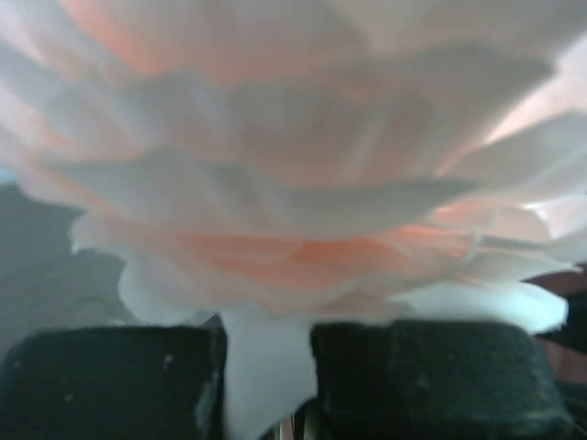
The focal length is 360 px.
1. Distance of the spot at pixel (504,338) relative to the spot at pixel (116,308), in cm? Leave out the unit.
56.0
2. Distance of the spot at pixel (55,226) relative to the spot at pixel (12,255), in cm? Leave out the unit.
6.8
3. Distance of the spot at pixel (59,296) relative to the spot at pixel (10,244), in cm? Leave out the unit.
11.7
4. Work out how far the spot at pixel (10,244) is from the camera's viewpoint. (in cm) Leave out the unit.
53.2
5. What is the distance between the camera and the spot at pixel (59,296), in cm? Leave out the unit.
50.9
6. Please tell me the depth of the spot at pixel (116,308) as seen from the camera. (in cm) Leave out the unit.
51.0
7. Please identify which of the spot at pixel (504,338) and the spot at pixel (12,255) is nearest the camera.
spot at pixel (504,338)
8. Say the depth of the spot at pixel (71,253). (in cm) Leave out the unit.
53.5
